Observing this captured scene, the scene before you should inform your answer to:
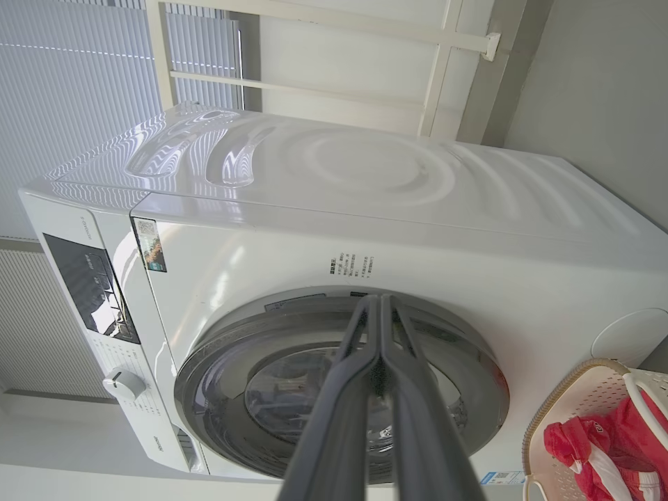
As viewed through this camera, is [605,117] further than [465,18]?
No

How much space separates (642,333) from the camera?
422mm

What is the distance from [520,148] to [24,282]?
2235 millimetres

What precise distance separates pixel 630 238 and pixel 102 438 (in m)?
2.675

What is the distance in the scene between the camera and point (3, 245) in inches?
64.75

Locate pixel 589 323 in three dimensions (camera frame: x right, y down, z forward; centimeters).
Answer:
(34.4, 9.7, 41.9)

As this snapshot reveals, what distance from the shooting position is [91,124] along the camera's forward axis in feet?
4.713

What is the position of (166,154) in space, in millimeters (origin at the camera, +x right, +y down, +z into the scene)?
(-258, -148, 566)

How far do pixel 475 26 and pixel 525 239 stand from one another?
43.48 inches

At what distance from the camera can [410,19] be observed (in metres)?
1.160

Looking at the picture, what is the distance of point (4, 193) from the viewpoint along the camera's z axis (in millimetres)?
1558

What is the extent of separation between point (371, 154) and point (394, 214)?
0.757 feet

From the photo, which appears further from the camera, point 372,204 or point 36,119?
point 36,119

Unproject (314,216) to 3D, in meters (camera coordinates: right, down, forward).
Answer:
(-0.025, -0.043, 0.445)

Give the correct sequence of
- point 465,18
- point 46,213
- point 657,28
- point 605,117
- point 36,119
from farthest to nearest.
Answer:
point 36,119
point 465,18
point 605,117
point 657,28
point 46,213

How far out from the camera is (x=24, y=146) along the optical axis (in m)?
1.477

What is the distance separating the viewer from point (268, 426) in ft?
1.829

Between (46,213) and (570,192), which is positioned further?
(570,192)

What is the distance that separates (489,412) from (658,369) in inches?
11.64

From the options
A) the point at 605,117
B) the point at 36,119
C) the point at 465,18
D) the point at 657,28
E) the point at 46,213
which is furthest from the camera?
the point at 36,119

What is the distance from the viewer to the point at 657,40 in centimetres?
56.9

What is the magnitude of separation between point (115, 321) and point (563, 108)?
107.1 cm

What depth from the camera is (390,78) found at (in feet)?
4.130
